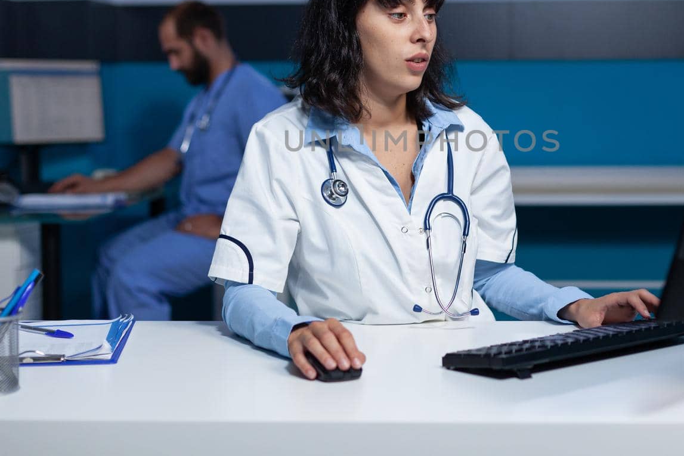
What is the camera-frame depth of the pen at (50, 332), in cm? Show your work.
Edge pixels: (19, 326), (74, 337)
Real size across the view ≈ 7.5 cm
Size in the image = √((74 - 19)² + (337 - 326)²) = 56 px
Focal length ≈ 890 px
Distance = focal length · real size / size in the image = 890 · 7.5 / 56 = 119.2 cm
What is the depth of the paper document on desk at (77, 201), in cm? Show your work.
Edge pixels: (13, 203), (124, 202)
Real size across the view ≈ 33.0 cm
Size in the image = √((124 - 13)² + (203 - 202)²) = 111 px
Distance = focal length · real size / size in the image = 890 · 33.0 / 111 = 264.6 cm
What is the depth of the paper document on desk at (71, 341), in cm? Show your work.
Edge pixels: (18, 345), (128, 339)
Real size across the view ≈ 14.4 cm
Size in the image = √((128 - 18)² + (345 - 339)²) = 110 px
Distance = focal length · real size / size in the image = 890 · 14.4 / 110 = 116.5 cm
